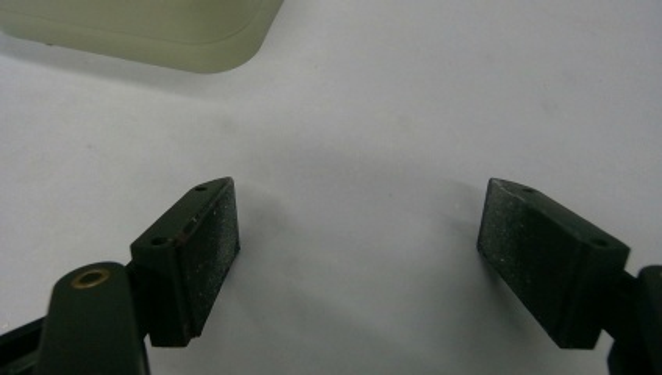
The range from the camera to the surface at (542, 288) is 2.7 inches.
The z-distance from the camera to the dish at pixel (156, 27) is 4.8 inches.
The distance from the camera to the surface at (619, 163) is 4.6 inches.
The 3D distance between the surface at (462, 199) and the dish at pixel (156, 27) comes to 4.8 inches.
The range from the camera to the surface at (462, 199) is 4.4 inches.
The depth of the surface at (486, 83) is 5.3 inches.
The camera is separated from the surface at (294, 246) by 4.1 inches.
From the viewpoint of this photo, the surface at (220, 83) is 5.3 inches away.
